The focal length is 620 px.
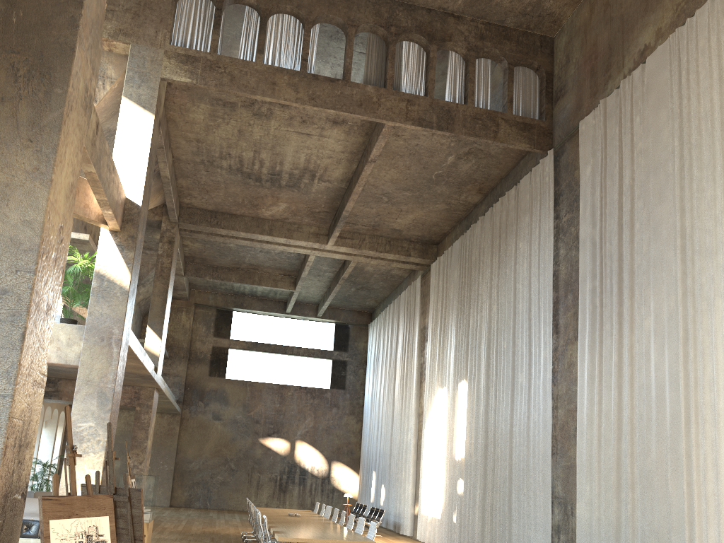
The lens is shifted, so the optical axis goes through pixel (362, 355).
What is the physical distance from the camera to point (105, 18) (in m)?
11.5

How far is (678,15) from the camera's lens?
9576 millimetres

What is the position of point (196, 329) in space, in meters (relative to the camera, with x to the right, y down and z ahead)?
(-7.33, -1.17, 27.47)

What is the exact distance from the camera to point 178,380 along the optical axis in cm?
2661

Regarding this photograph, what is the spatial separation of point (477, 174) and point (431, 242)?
4736 millimetres

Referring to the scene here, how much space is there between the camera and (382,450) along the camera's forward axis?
23479mm

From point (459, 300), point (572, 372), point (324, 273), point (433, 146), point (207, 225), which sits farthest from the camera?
point (324, 273)

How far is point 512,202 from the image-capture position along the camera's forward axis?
14.4m

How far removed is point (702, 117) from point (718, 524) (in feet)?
18.0

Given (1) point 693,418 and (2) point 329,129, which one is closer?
(1) point 693,418

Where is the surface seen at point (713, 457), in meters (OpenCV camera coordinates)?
(4.37, 1.27, 7.74)

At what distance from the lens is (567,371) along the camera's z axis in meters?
11.6

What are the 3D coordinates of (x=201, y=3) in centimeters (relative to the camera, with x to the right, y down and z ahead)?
(-318, -696, 1230)

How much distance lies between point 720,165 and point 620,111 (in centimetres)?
296

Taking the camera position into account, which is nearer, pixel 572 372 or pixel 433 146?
pixel 572 372

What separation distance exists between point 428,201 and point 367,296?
31.8ft

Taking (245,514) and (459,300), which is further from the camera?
(245,514)

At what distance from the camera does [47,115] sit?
4128mm

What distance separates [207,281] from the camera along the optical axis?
26.0m

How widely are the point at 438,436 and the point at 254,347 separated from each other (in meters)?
12.7

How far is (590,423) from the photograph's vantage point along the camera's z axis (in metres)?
10.4

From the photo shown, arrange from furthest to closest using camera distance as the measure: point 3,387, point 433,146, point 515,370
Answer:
point 433,146, point 515,370, point 3,387

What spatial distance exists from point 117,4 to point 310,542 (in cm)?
1038
